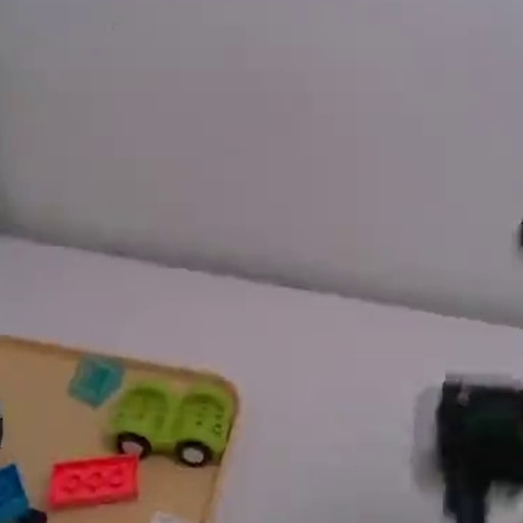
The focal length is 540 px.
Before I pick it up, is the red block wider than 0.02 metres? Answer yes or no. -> yes
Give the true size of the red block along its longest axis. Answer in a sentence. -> The longest side of the red block is approximately 0.064 metres.
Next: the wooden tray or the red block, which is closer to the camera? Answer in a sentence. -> Depth-wise, of the wooden tray and the red block, the nearer is the red block.
